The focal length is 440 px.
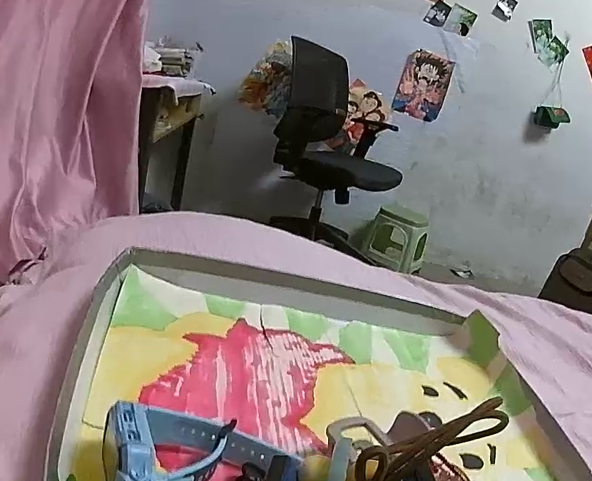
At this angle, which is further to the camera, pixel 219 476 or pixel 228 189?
pixel 228 189

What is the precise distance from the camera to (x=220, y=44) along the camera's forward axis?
1971mm

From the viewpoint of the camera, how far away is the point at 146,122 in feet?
3.143

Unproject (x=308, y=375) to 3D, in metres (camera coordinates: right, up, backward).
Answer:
(0.009, -0.099, -0.312)

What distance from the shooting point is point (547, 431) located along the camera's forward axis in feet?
0.966

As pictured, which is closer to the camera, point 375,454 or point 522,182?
point 375,454

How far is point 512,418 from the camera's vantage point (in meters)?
0.327

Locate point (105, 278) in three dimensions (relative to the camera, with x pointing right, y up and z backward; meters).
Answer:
(-0.141, -0.021, -0.303)

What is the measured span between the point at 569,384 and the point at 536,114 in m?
2.248

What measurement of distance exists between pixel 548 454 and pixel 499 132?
2.300 metres

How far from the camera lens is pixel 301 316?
0.392 meters

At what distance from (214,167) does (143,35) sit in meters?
1.272

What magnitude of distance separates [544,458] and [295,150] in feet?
5.397

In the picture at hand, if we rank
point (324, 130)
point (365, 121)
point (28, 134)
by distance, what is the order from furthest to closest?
1. point (365, 121)
2. point (324, 130)
3. point (28, 134)

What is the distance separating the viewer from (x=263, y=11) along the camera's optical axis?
1.935 meters

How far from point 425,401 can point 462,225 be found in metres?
2.262

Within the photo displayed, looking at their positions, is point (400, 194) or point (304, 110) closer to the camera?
point (304, 110)

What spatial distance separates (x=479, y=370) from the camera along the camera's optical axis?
387 mm

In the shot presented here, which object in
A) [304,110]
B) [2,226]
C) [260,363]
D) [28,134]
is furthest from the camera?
[304,110]

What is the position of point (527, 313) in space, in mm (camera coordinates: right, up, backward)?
(367, -101, -624)

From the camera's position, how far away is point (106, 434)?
0.184 m

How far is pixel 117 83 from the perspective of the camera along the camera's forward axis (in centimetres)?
87.2

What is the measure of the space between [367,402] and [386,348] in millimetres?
88
